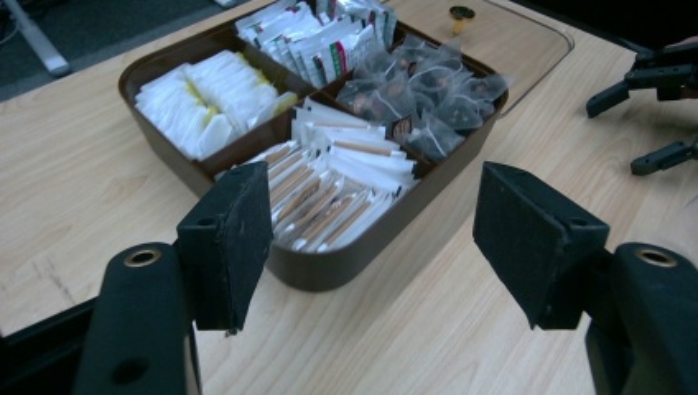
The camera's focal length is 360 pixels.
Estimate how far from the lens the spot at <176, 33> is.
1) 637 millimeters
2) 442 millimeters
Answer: 2
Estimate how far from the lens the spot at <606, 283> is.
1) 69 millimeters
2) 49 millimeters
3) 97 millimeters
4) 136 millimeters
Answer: 1
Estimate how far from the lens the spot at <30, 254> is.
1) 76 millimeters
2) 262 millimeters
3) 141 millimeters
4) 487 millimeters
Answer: 2
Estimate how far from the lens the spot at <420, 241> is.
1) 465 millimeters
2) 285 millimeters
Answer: 2
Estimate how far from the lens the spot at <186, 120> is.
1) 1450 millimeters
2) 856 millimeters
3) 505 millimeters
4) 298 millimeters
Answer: 4
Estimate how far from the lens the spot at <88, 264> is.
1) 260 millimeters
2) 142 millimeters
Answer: 1
